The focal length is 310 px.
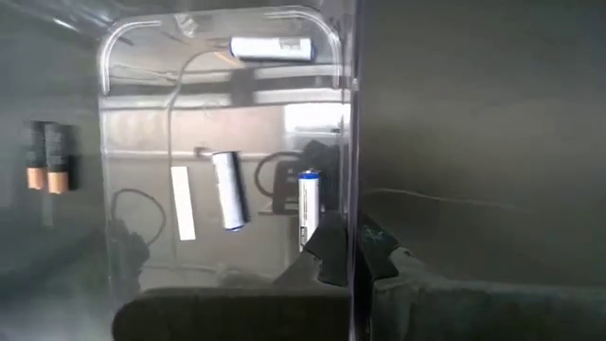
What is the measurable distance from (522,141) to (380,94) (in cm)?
6.9

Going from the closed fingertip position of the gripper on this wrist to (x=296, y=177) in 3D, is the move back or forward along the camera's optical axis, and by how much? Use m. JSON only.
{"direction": "forward", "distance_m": 0.049}

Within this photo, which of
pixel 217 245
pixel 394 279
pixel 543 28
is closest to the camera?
pixel 394 279

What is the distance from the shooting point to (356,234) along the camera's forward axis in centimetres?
8.4

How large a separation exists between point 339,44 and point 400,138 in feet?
0.179

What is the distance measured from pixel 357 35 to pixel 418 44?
0.094 feet

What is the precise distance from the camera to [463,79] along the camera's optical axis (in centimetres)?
14.1

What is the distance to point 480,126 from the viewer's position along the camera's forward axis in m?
0.142

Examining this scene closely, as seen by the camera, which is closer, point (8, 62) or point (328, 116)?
point (328, 116)

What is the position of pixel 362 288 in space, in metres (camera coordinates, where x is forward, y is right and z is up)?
(0.074, 0.014, -0.028)

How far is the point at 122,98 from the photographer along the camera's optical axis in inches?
6.71

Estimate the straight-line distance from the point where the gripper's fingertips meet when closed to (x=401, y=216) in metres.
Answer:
0.057

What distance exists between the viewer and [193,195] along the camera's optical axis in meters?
0.169

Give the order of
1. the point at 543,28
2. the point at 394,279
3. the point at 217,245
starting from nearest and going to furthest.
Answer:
the point at 394,279 → the point at 543,28 → the point at 217,245

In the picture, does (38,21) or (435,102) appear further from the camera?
(38,21)

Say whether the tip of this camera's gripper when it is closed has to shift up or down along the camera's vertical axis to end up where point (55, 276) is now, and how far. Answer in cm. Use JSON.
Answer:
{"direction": "down", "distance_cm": 4.6}

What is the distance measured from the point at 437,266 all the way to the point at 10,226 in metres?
0.259

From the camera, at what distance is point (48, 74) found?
17.7 centimetres

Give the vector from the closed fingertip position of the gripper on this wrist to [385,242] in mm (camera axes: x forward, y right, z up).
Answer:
(-31, 10, 1)

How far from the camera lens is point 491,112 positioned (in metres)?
0.141

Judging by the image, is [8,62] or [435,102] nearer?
[435,102]

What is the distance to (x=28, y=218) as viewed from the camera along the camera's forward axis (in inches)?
7.53

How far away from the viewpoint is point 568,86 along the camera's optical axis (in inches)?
5.29

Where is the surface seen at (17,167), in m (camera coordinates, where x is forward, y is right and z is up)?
(0.188, -0.178, 0.005)

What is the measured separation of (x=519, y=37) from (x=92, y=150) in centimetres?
22.9

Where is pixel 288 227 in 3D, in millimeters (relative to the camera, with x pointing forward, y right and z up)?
(162, -9, -28)
